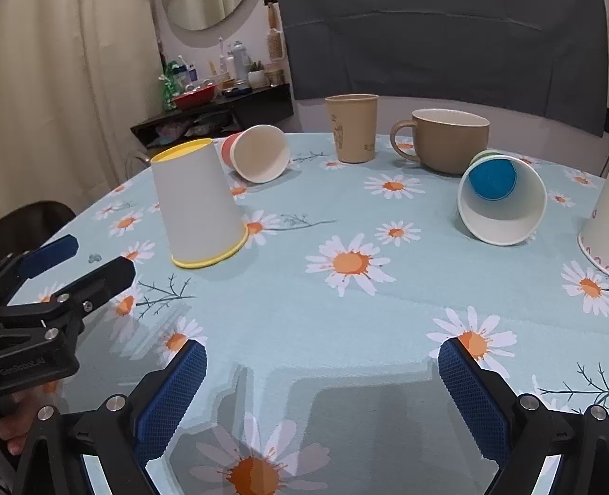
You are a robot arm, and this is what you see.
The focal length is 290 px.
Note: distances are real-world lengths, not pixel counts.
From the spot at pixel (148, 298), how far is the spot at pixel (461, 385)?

8.6 in

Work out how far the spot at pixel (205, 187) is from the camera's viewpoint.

8.1 in

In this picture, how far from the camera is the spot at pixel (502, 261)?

7.2 in

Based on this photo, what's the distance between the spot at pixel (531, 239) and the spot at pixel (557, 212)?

3.5 in

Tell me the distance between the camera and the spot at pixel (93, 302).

4.4 in

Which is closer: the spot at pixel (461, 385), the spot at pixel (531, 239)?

The spot at pixel (461, 385)

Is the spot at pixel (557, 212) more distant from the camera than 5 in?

Yep

